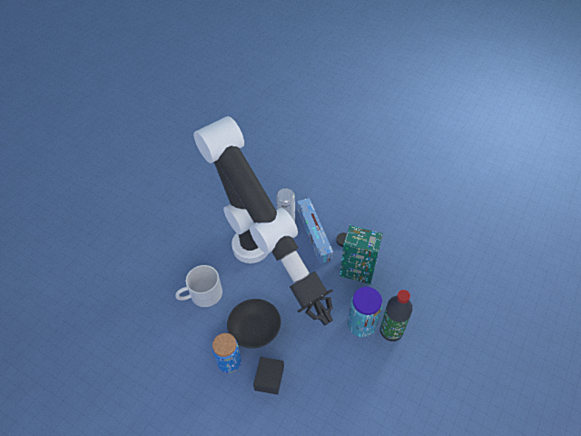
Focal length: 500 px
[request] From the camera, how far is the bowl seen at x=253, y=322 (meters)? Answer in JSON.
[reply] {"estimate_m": 1.35}
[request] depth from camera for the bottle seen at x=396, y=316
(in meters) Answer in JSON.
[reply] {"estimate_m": 1.20}
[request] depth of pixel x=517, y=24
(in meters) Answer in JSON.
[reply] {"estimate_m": 2.18}
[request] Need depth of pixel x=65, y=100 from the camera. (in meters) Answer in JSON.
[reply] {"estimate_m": 1.90}
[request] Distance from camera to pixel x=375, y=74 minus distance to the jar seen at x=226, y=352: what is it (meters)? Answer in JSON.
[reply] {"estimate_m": 0.79}
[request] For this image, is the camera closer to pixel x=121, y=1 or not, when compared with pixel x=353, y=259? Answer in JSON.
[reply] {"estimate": false}
